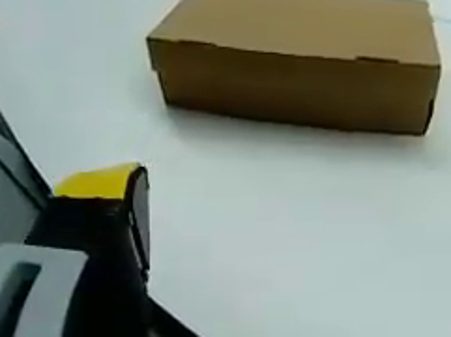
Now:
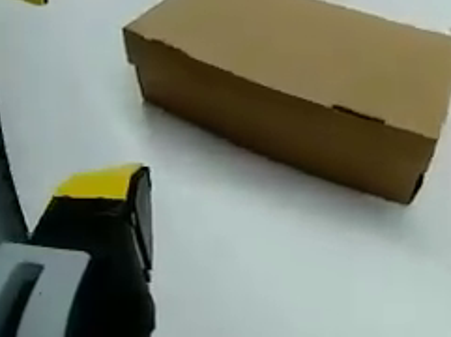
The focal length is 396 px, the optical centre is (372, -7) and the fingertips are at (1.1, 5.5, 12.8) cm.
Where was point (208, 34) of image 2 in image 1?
[224, 27]
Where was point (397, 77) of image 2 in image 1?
[392, 32]
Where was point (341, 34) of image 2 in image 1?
[335, 10]
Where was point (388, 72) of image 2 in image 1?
[383, 29]
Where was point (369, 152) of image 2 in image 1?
[384, 95]
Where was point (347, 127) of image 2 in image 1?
[365, 74]
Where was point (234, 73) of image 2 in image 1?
[261, 51]
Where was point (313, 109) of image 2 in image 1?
[333, 67]
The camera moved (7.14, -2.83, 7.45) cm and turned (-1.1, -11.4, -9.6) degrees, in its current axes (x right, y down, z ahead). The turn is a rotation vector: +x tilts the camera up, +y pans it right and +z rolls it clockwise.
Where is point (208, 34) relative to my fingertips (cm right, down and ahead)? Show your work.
In image 1: (224, 27)
Lens distortion: noticeable, but triangulation still works here
Without the rotation = (224, 27) rotated by (1.1, 11.4, 9.6) degrees = (306, 0)
Disparity in x = 306 - 208 = 98 px
Pixels from centre = 306 - 372 = -66 px
Depth = (focal length * move right - pixels from centre * move ahead) / disparity = (396 * 7.14 - (-66) * 7.45) / 98 = (2827.44 - (-491.7)) / 98 = 3319.14 / 98 = 33.9 cm
Right of the camera ≈ -15.0 cm
Down from the camera ≈ 3.7 cm
From the fingertips = (right, down, depth) - fingertips = (-15.0, 3.7, 33.9) - (1.1, 5.5, 12.8) = (-16.1, -1.8, 21.1) cm
Between the fingers? no
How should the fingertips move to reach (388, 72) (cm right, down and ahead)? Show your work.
In image 1: (383, 29)
Lens distortion: small
Without the rotation = (383, 29) rotated by (1.1, 11.4, 9.6) degrees = (457, 30)
Disparity in x = 457 - 388 = 69 px
Pixels from centre = 457 - 372 = 85 px
Depth = (focal length * move right - pixels from centre * move ahead) / disparity = (396 * 7.14 - 85 * 7.45) / 69 = (2827.44 - 633.25) / 69 = 2194.19 / 69 = 31.8 cm
Right of the camera = (x - centre x) * depth / focal length = (388 - 372) * 31.8 / 396 = 1.3 cm
Down from the camera = (y - centre y) * depth / focal length = (72 - (-7)) * 31.8 / 396 = 6.3 cm
From the fingertips = (right, down, depth) - fingertips = (1.3, 6.3, 31.8) - (1.1, 5.5, 12.8) = (0.2, 0.8, 19.0) cm
Between the fingers? no
